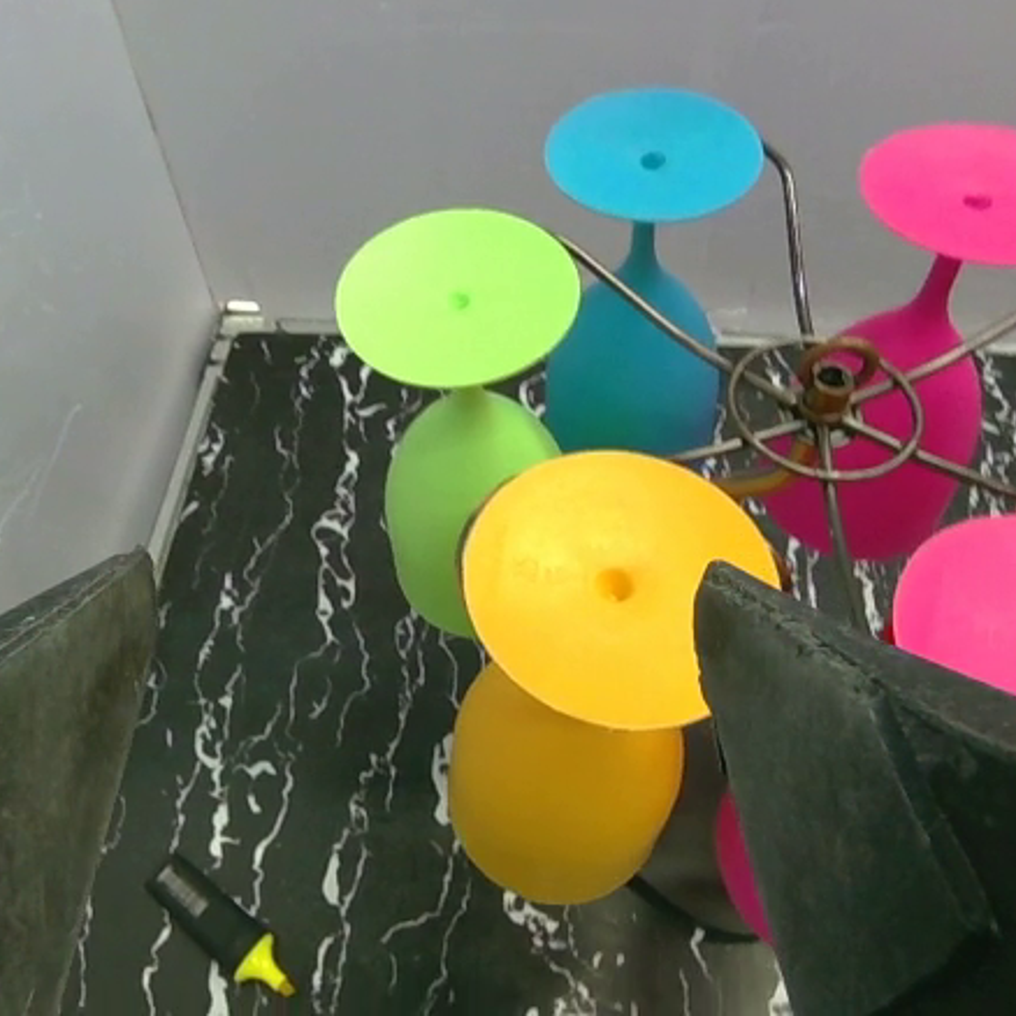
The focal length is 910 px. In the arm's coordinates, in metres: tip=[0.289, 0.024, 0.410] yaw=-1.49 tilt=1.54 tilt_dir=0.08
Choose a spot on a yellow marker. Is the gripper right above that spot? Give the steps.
Yellow marker: pixel (223, 929)
Spot straight below the gripper: (456, 984)
Error right in the image: about -0.121 m
Error up in the image: about 0.024 m
Image right, in the arm's axes = (cos(yaw), sin(yaw)) = (cos(-1.49), sin(-1.49)) = (0.081, -0.997)
Image up, in the arm's axes = (-sin(yaw), cos(yaw)) = (0.997, 0.081)
Move = error right * image right + error up * image up = -0.121 * (0.081, -0.997) + 0.024 * (0.997, 0.081) = (0.014, 0.123) m
New position = tip + move = (0.289, 0.024) + (0.014, 0.123) = (0.303, 0.147) m
Distance to move = sqrt(0.014^2 + 0.123^2) = 0.124 m
Lined up (within 0.02 m)? 0.124 >= 0.02, so no
